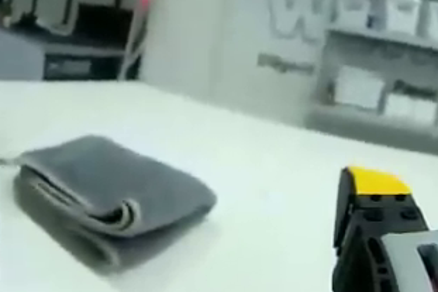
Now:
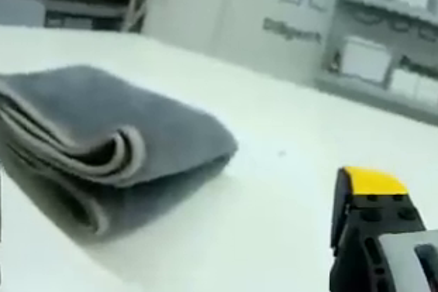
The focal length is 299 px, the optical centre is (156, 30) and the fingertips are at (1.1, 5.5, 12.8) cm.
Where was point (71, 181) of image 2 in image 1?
[91, 232]
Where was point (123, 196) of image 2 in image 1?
[129, 240]
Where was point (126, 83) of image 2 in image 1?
[127, 150]
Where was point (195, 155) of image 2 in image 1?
[182, 210]
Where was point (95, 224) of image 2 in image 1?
[109, 260]
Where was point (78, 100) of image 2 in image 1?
[90, 168]
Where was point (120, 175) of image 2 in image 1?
[126, 229]
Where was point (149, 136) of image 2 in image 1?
[148, 199]
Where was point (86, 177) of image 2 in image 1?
[102, 230]
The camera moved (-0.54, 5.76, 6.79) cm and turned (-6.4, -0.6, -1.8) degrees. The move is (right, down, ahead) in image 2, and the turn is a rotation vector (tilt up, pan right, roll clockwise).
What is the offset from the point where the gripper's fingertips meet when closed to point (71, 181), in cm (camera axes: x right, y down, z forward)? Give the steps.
Same point in image 1: (91, 232)
Lens distortion: too large to triangulate
Depth ≈ 17.7 cm
Right of the camera ≈ -5.8 cm
Down from the camera ≈ 10.2 cm
Offset = (right, down, depth) - fingertips = (-5.8, 10.2, 17.7) - (1.1, 5.5, 12.8) = (-6.9, 4.7, 4.9) cm
Between the fingers? no
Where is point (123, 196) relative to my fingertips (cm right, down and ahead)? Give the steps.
Same point in image 1: (129, 240)
Lens distortion: too large to triangulate
Depth ≈ 19.3 cm
Right of the camera ≈ -2.4 cm
Down from the camera ≈ 12.1 cm
Offset = (right, down, depth) - fingertips = (-2.4, 12.1, 19.3) - (1.1, 5.5, 12.8) = (-3.5, 6.6, 6.5) cm
Between the fingers? no
